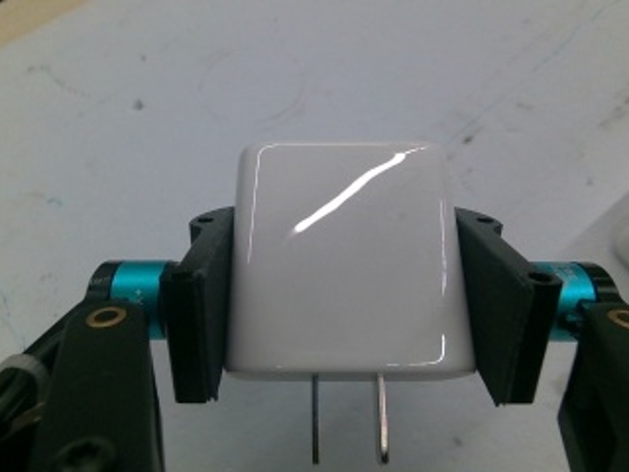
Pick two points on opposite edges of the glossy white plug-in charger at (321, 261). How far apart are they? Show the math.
Actual span ≈ 4.0 cm
Endpoints: (234, 261), (458, 261)
Span in the image = 458 - 234 = 224 px
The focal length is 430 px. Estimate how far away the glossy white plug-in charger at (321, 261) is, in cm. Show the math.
Depth = focal length × actual span / span in the image = 430 × 4.0 / 224 = 7.7 cm
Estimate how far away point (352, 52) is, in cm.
20.8
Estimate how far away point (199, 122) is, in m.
0.20
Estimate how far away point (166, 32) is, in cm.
22.5
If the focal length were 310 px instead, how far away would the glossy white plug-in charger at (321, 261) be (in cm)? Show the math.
Depth = focal length × actual span / span in the image = 310 × 4.0 / 224 = 5.5 cm
